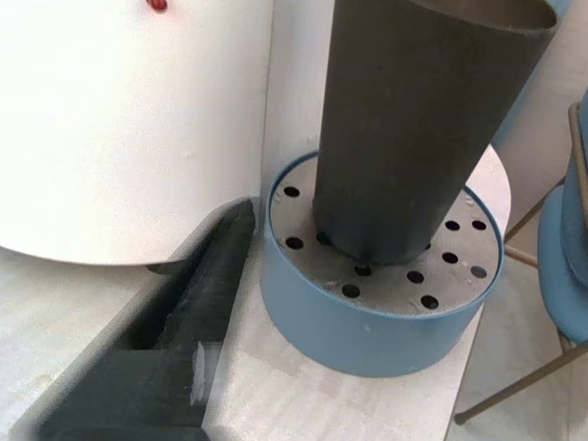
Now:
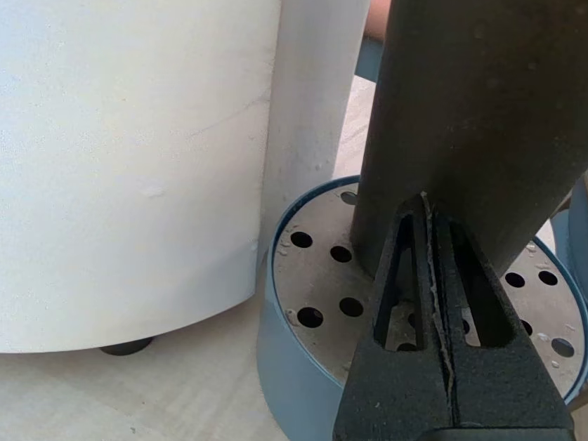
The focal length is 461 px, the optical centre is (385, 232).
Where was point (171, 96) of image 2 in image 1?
[201, 90]
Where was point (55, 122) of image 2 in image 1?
[129, 107]
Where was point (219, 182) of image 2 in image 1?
[232, 148]
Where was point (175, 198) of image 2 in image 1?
[202, 158]
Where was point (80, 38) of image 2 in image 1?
[147, 56]
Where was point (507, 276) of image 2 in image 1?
[446, 223]
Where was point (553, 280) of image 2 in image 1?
[483, 227]
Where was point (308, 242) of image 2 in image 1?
[296, 193]
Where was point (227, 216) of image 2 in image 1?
[238, 173]
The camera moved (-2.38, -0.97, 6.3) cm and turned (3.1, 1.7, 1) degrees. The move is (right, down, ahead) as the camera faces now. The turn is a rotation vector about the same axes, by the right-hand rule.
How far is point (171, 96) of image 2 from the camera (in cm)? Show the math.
In image 1: (201, 90)
Lens distortion: small
Corrected for the turn = (201, 90) rotated by (-3.1, -1.7, -1) degrees = (186, 119)
Parallax in y = 119 - 96 = 23 px
Pixels from centre = 119 - 232 = -113 px
Depth = (focal length · move down - pixels from centre · move ahead) / parallax = (461 · (-0.97) - (-113) · 6.3) / 23 = (-447.17 - (-711.9)) / 23 = 264.73 / 23 = 11.5 cm
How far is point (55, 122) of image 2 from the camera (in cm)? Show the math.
In image 1: (129, 107)
Lens distortion: small
Corrected for the turn = (129, 107) rotated by (-3.1, -1.7, -1) degrees = (112, 136)
Parallax in x = 112 - 55 = 57 px
Pixels from centre = 112 - 385 = -273 px
Depth = (focal length · move right - pixels from centre · move ahead) / parallax = (461 · (-2.38) - (-273) · 6.3) / 57 = (-1097.18 - (-1719.9)) / 57 = 622.72 / 57 = 10.9 cm
